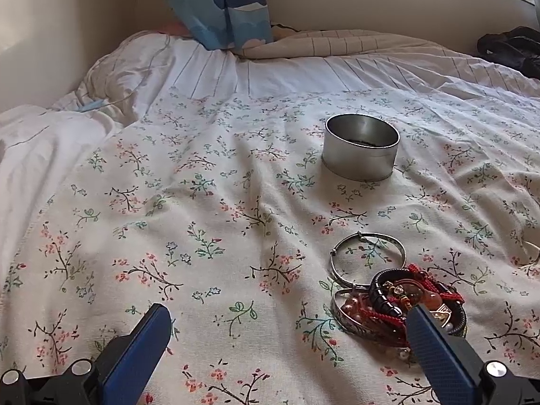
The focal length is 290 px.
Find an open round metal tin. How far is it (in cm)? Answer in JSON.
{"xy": [361, 151], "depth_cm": 32.4}
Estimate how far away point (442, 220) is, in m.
0.288
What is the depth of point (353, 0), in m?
0.868
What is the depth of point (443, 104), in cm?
55.5
